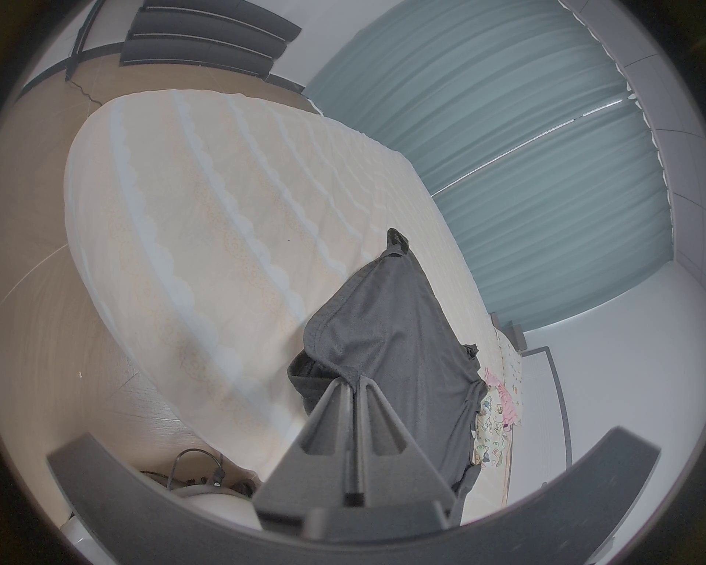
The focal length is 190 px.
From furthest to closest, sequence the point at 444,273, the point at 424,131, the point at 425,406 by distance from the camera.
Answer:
the point at 424,131 > the point at 444,273 > the point at 425,406

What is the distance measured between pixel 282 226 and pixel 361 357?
0.518 feet

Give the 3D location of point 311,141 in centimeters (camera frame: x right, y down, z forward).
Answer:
(-7.5, -26.0, 29.9)

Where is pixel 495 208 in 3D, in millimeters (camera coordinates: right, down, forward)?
(1164, -602, 1265)

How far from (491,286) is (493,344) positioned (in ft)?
2.371

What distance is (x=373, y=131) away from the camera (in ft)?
4.677

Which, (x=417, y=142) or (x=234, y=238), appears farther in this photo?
(x=417, y=142)

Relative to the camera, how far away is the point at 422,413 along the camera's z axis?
0.761ft

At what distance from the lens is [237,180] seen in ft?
0.540

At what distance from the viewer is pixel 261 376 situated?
127 millimetres

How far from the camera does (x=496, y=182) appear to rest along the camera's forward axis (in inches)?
45.84

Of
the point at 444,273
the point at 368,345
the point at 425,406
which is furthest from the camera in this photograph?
the point at 444,273

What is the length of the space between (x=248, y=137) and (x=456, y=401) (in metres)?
0.588

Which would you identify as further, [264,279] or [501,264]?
[501,264]

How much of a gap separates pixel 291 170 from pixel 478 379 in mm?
687

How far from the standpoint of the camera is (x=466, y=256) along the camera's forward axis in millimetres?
1567

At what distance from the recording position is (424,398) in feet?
0.822

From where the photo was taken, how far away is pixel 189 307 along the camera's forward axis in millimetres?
107

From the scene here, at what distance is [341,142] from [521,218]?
1628mm

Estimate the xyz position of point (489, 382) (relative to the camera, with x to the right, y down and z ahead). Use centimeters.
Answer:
(55.3, 40.1, 61.3)

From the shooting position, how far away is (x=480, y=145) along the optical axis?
1.102 metres

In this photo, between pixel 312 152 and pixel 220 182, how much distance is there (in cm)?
20.1

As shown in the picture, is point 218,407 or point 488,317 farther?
point 488,317
